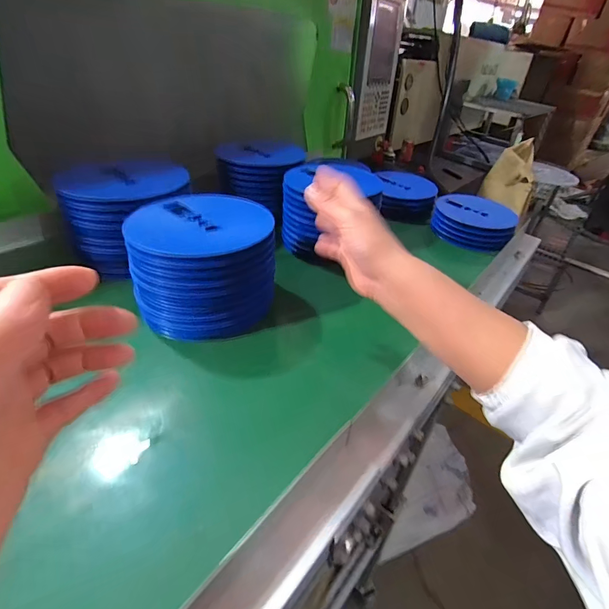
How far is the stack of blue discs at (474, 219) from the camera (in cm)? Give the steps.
Endpoints: (432, 209), (513, 234)
Actual size ~ 18.6 cm
Apparent size = sqrt((513 - 432)**2 + (234 - 209)**2) = 85 px
Focal length ~ 350 px
Distance from the camera = focal length * actual size / apparent size = 350 * 18.6 / 85 = 76.6 cm
